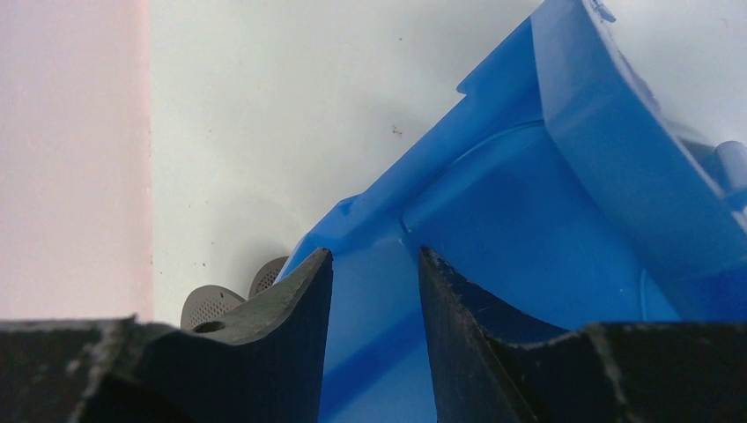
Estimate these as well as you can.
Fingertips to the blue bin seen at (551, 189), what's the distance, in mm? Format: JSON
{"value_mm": 77}

